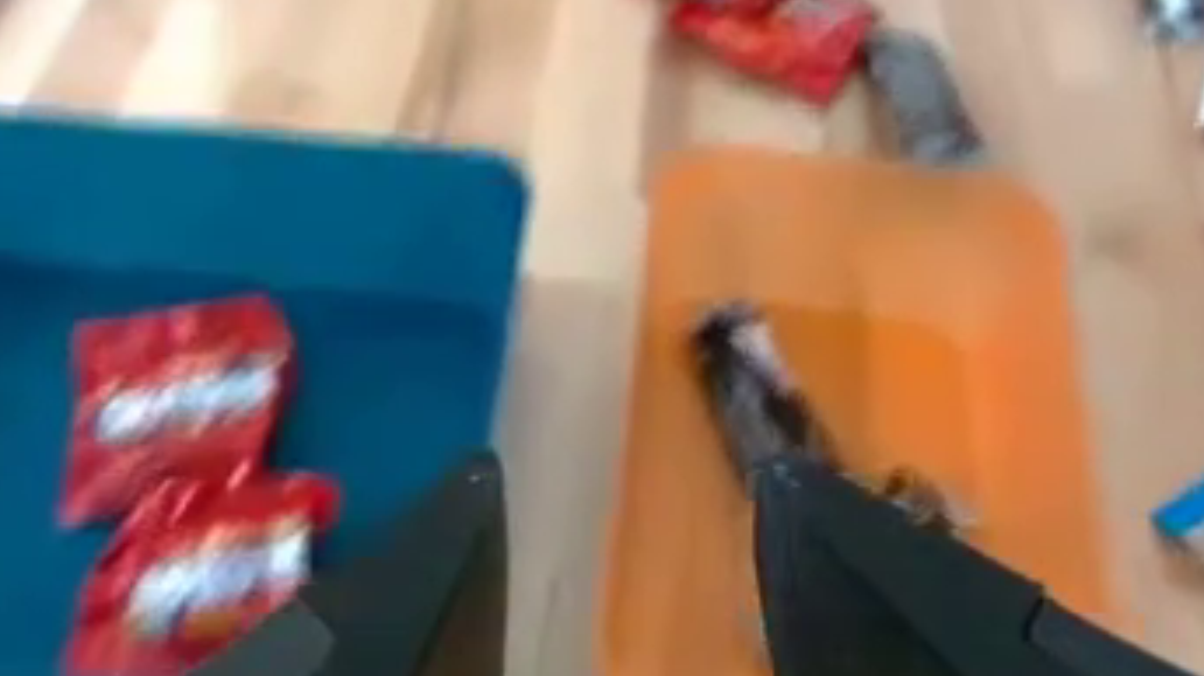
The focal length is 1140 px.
[request] Is the width of the red candy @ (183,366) small enough for fingers that open to 41 millimeters? True or false?
[reply] False
[request] Which direction, right or left, would a robot push the red candy to get it to the orange bin @ (897,260)?
[reply] Right
[request] Moving the red candy toward the orange bin @ (897,260): up or down, as seen in the picture?
[reply] Up
